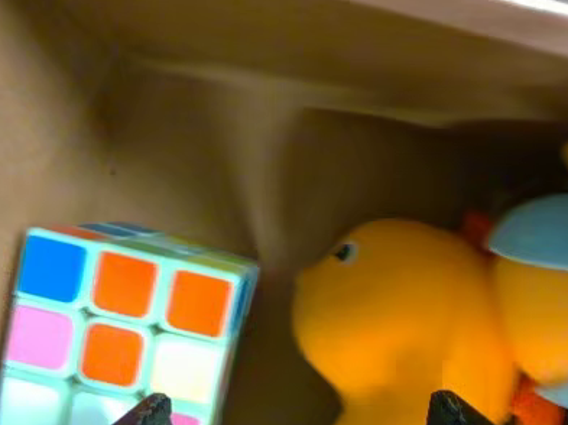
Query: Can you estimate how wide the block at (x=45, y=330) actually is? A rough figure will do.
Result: about 2 cm
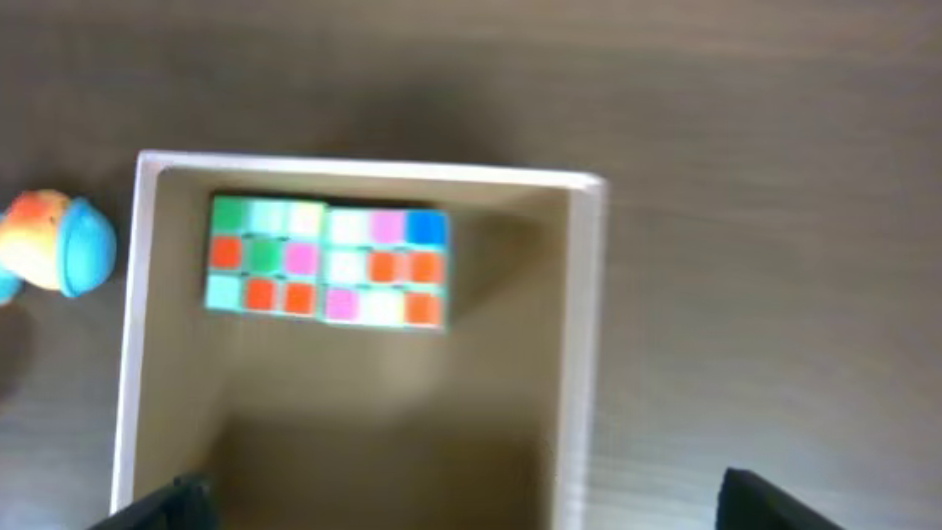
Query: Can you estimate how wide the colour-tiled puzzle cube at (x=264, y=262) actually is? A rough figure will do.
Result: about 6 cm
